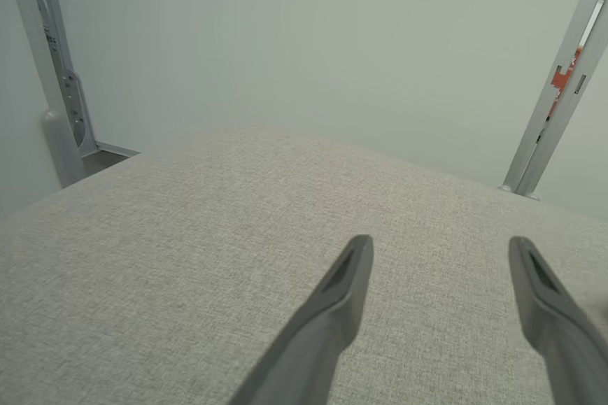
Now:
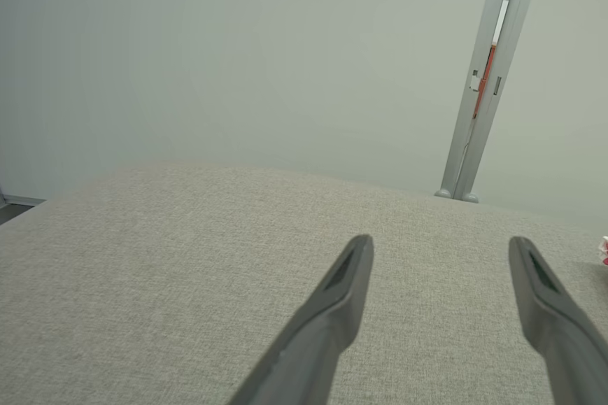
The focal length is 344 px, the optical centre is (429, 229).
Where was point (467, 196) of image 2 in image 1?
[529, 194]
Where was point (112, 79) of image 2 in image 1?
[204, 43]
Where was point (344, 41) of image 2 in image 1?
[429, 24]
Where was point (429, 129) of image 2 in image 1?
[502, 122]
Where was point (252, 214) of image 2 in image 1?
[339, 187]
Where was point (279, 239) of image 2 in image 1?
[366, 215]
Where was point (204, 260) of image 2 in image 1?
[298, 227]
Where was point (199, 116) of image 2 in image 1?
[279, 87]
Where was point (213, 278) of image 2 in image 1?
[307, 246]
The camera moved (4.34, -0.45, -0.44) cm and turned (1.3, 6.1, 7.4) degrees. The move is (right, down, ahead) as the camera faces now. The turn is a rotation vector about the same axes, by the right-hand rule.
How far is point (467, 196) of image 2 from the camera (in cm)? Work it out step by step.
Same point in image 1: (529, 194)
Lens distortion: small
Without the rotation = (529, 194) rotated by (-1.3, -6.1, -7.4) degrees = (486, 193)
Shift in x = 486 − 467 = 19 px
Pixels from centre = 486 − 429 = 57 px
Depth = (focal length × move right − pixels from centre × move ahead) ÷ shift = (344 × 4.34 − 57 × (-0.44)) ÷ 19 = (1492.96 − (-25.08)) ÷ 19 = 1518.04 ÷ 19 = 79.9 cm
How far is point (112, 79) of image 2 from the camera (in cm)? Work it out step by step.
Same point in image 1: (204, 43)
Lens distortion: too large to triangulate
Depth ≈ 61.7 cm
